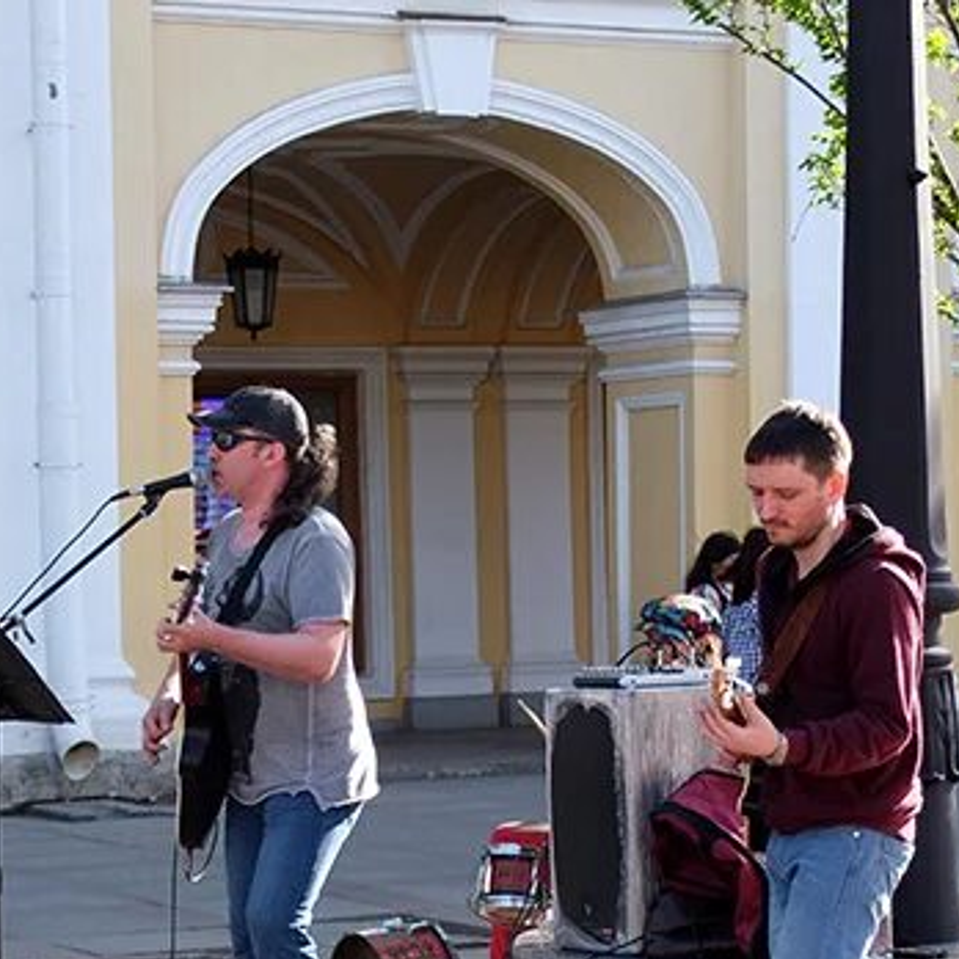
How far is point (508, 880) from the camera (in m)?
9.203
